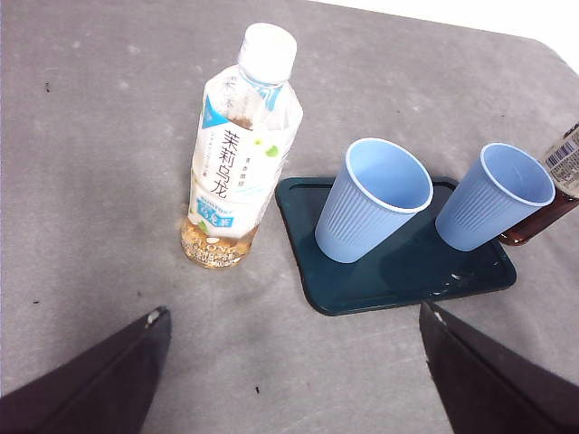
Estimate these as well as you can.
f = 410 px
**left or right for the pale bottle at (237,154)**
left

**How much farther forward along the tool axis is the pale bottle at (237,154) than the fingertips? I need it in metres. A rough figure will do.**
0.15 metres

